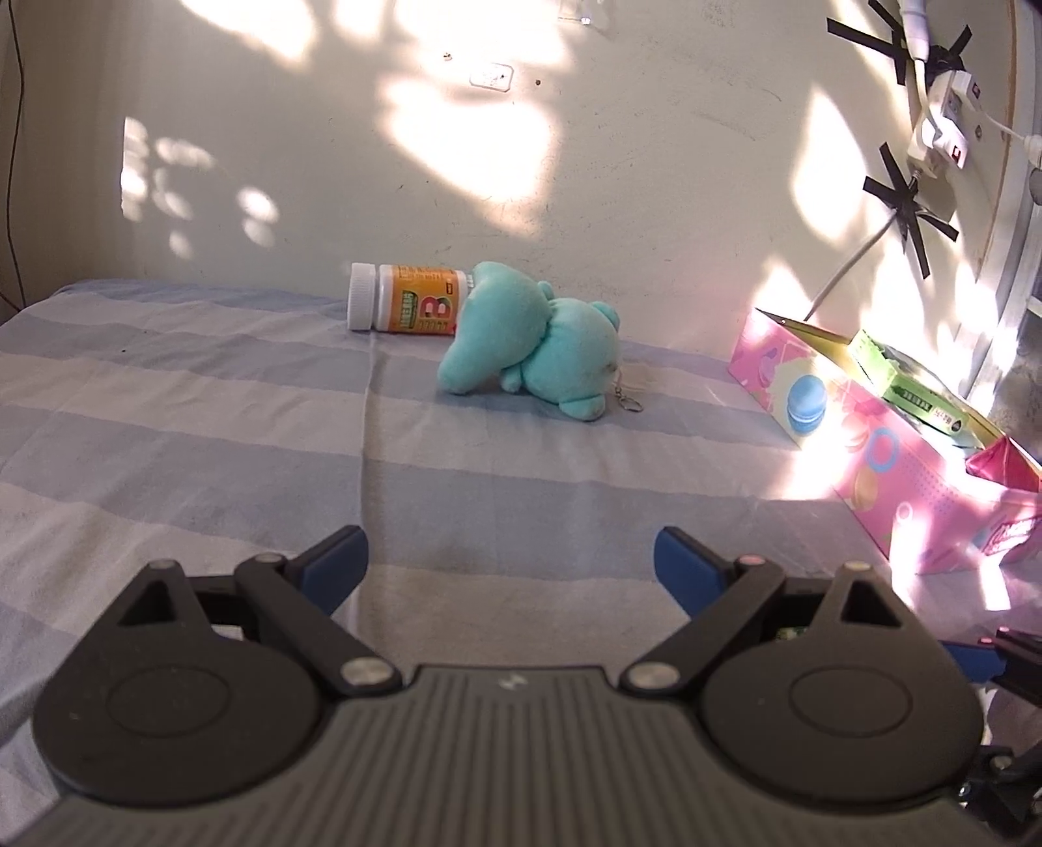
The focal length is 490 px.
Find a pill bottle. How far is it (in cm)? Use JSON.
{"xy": [389, 298], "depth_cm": 34.2}
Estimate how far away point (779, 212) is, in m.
0.419
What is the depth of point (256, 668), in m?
0.056
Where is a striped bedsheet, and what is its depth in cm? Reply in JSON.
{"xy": [208, 427], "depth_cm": 21.7}
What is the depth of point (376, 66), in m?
0.318
